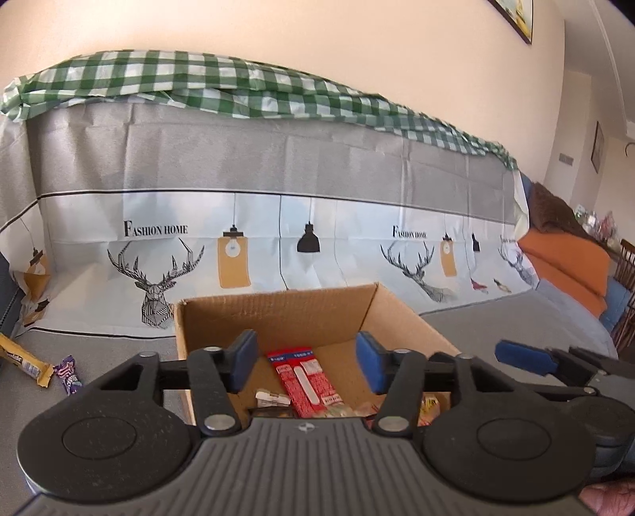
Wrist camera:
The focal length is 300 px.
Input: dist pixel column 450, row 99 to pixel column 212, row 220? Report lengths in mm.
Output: 908
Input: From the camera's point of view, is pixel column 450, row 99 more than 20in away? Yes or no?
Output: Yes
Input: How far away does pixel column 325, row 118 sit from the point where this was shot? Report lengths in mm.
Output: 584
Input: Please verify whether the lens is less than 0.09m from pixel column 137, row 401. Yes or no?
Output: Yes
